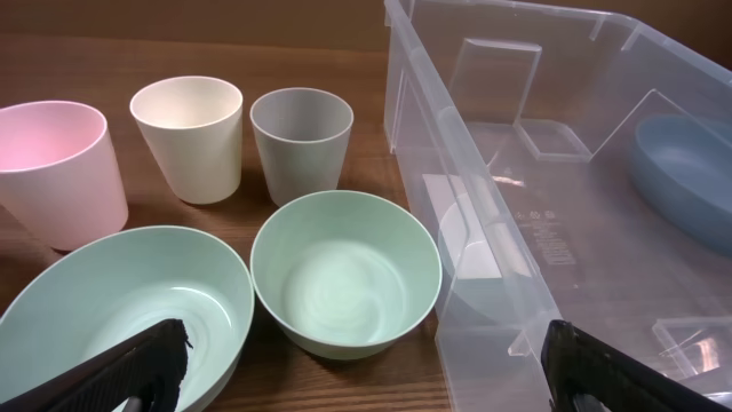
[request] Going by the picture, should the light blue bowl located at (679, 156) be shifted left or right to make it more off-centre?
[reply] right
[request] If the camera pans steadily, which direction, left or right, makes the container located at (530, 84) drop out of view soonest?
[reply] left
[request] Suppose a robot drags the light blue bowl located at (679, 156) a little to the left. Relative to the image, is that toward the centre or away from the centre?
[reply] toward the centre
